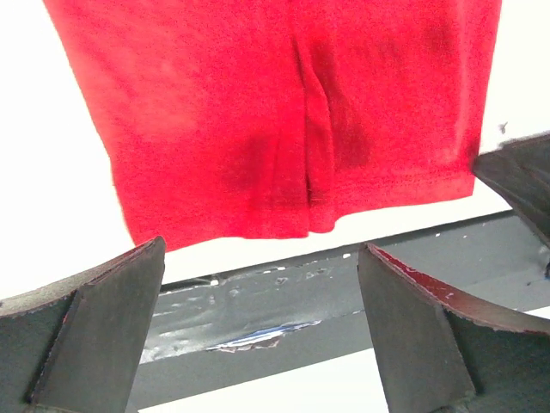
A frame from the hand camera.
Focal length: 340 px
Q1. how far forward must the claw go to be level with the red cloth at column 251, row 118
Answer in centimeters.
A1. 8.3 cm.

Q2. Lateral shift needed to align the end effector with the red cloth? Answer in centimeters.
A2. 0.8 cm to the left.

